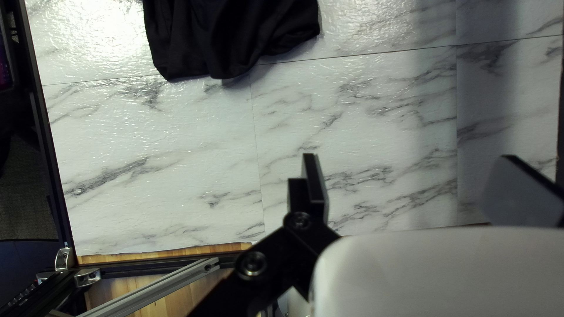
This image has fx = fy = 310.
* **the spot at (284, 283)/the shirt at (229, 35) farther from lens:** The shirt at (229, 35).
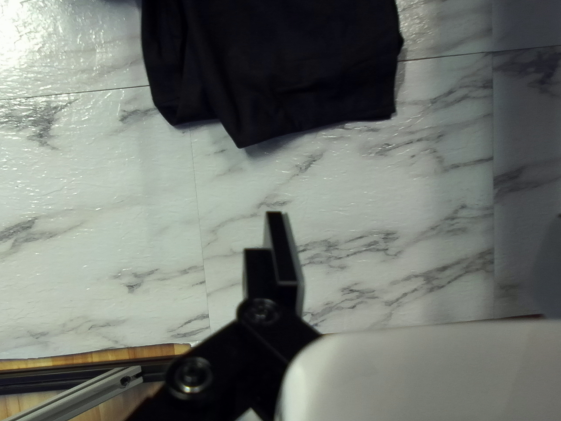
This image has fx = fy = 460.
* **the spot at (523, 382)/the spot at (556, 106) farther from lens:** The spot at (556, 106).
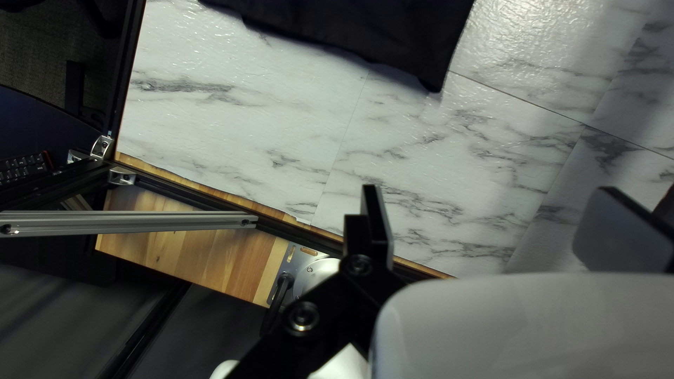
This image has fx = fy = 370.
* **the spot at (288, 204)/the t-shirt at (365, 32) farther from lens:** The spot at (288, 204).
